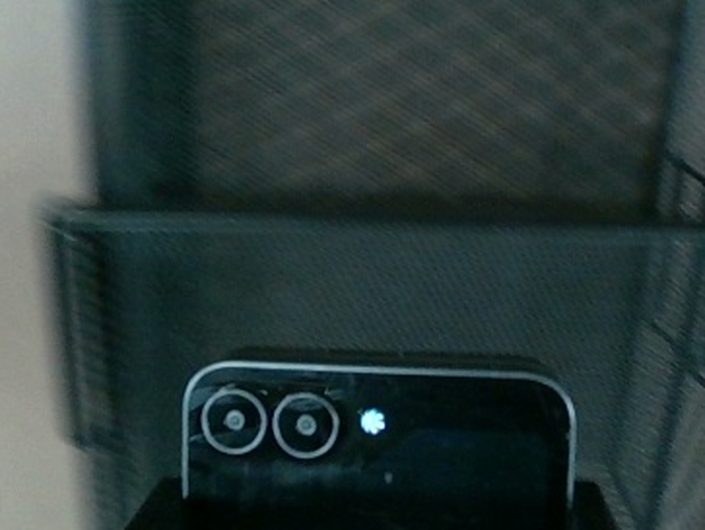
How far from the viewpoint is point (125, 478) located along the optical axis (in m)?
0.294

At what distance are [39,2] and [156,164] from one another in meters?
0.096

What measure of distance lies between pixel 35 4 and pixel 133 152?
111 millimetres

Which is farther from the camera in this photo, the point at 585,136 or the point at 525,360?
the point at 585,136

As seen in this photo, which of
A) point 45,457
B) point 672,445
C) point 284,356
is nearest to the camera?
point 284,356

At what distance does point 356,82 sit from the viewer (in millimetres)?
359

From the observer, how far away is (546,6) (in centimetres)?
34.6

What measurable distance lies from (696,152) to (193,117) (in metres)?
0.237

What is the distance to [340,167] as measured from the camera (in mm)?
374

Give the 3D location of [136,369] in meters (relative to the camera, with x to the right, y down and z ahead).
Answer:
(-0.081, 0.040, 0.298)

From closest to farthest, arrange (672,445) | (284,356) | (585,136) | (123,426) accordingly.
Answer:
(284,356)
(123,426)
(672,445)
(585,136)

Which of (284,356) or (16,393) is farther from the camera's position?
(16,393)

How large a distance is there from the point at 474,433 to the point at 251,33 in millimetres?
268

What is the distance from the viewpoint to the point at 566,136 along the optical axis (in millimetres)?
367

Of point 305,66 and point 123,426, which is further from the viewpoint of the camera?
point 305,66

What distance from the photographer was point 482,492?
134 mm

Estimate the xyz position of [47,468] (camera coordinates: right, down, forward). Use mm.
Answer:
(-165, 111, 432)

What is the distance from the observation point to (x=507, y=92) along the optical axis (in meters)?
0.360

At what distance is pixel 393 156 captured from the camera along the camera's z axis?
14.61 inches

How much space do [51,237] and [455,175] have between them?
20.1 cm

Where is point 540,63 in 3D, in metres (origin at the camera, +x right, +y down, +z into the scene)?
(0.091, -0.098, 0.355)

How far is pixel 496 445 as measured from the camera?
133 mm

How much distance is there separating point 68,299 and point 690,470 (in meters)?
0.262
